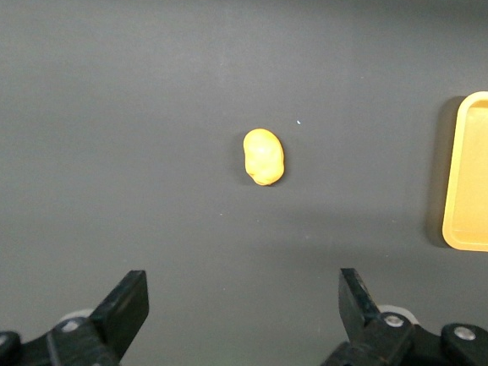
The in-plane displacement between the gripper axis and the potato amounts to 0.7 centimeters to the right and 4.6 centimeters up.
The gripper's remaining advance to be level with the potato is 37.3 centimeters.
